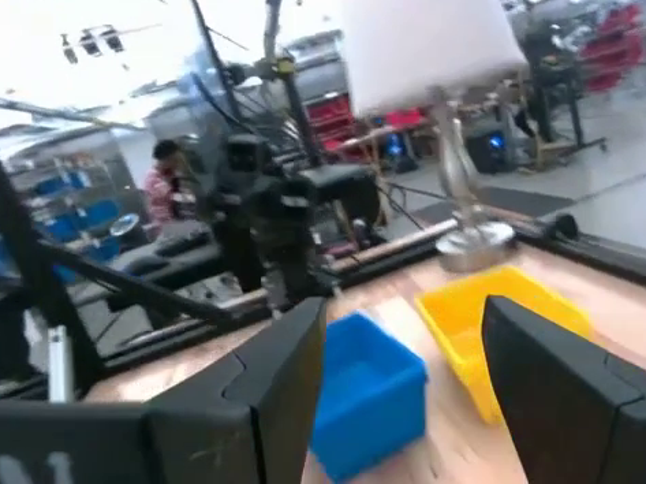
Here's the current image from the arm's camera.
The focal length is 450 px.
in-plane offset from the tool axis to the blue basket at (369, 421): 0.005 metres to the left and 0.194 metres down
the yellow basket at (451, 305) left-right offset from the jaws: 0.086 metres to the right
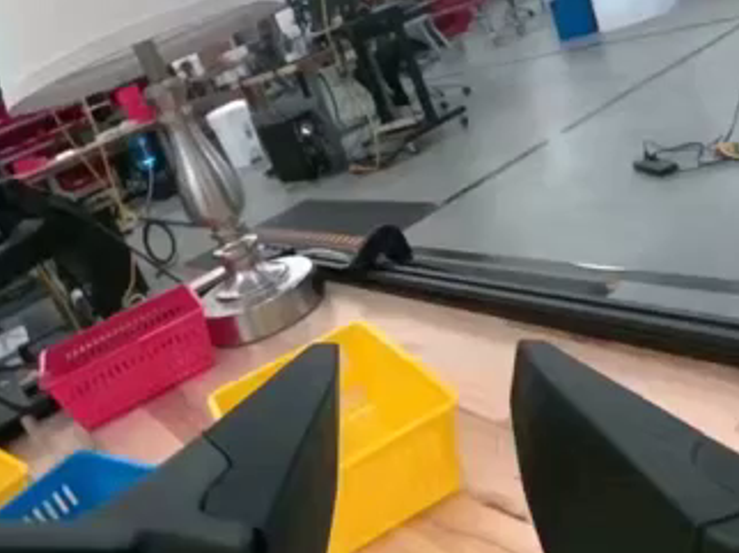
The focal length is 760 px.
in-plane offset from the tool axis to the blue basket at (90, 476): 0.167 metres to the left and 0.229 metres down
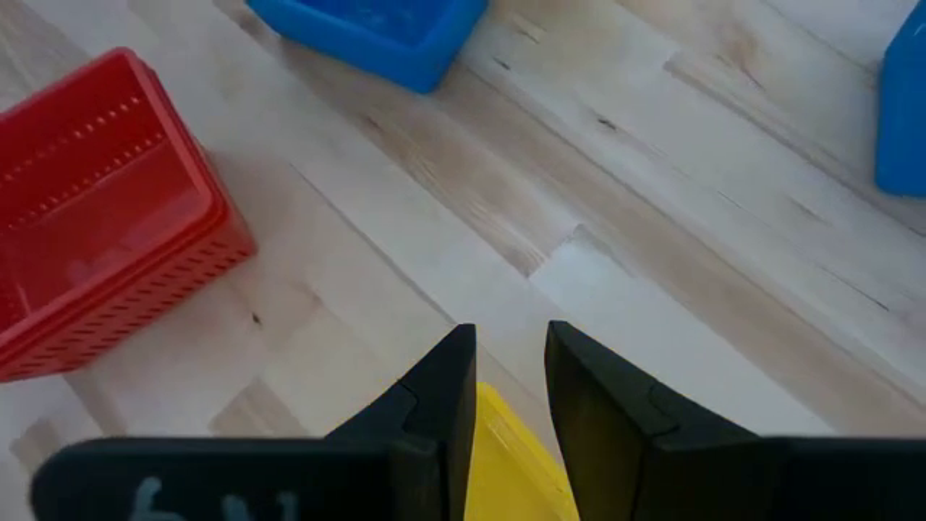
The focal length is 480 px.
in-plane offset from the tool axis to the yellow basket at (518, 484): 0.015 metres to the right and 0.125 metres down
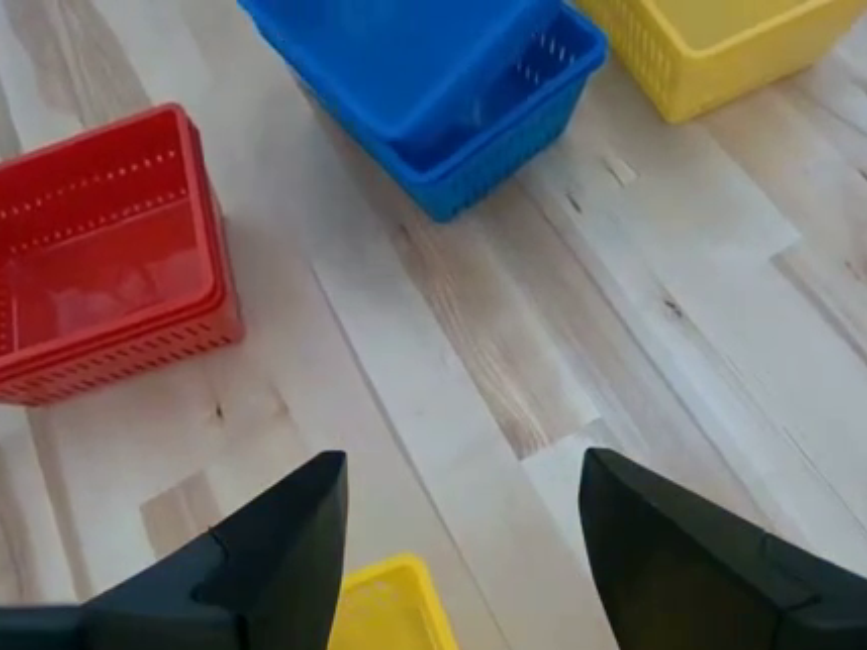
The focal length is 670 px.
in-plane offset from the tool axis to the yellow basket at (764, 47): 0.158 metres to the right and 0.088 metres up
